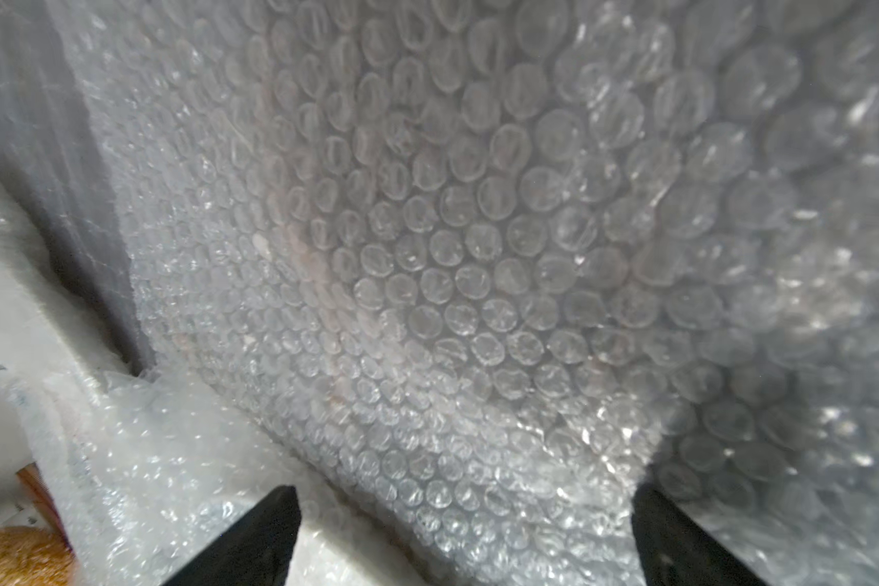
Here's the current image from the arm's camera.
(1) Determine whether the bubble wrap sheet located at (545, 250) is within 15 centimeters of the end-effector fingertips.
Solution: Yep.
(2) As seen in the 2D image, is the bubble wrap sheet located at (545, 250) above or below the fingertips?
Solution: Above.
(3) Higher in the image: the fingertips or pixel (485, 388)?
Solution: Pixel (485, 388).
